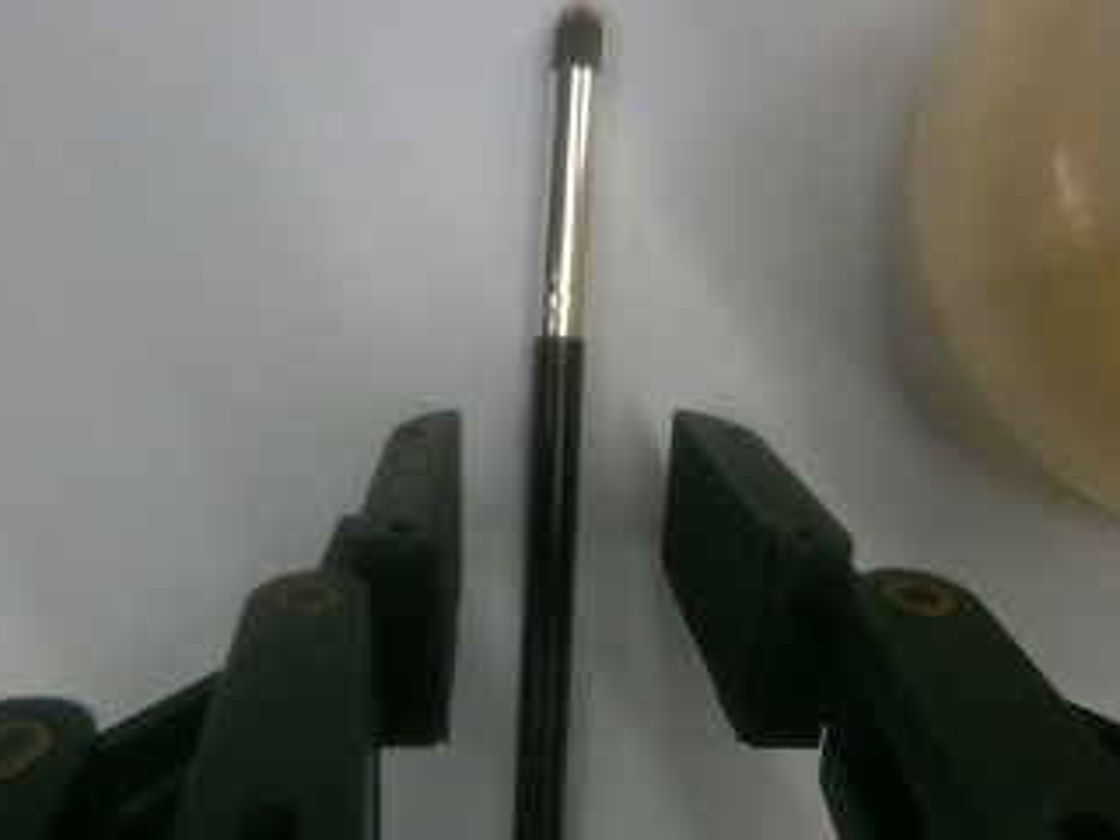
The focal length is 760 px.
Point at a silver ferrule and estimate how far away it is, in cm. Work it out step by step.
Pixel: (572, 78)
Opposite edges: (562, 335), (574, 69)
Span in the image = sqrt((574 - 562)**2 + (335 - 69)**2) = 266 px
Physical span ~ 4.2 cm
Distance from the camera = focal length * physical span / span in the image = 760 * 4.2 / 266 = 12.0 cm
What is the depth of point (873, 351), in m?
0.120
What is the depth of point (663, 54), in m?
0.121
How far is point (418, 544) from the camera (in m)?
0.071
